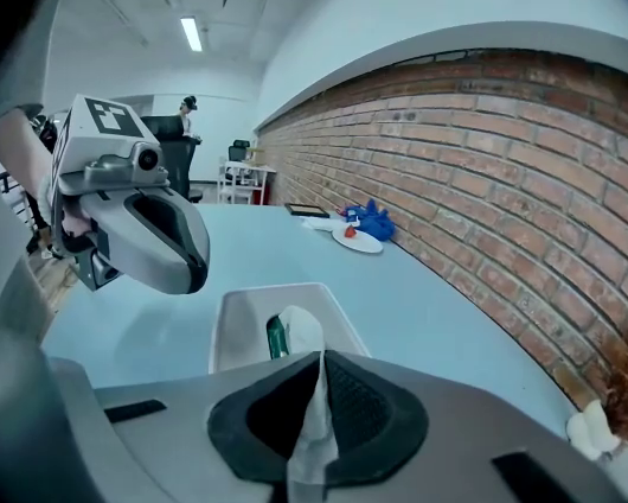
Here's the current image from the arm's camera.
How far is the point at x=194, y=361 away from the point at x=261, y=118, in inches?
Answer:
About 140.2 inches
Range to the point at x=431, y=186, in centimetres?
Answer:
About 46.0 centimetres
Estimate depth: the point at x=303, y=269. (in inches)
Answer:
About 13.9 inches
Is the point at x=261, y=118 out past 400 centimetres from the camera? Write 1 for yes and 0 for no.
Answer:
0
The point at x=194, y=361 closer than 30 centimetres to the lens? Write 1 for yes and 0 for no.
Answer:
1
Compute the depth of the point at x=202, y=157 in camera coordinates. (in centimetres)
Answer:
About 348.3 centimetres
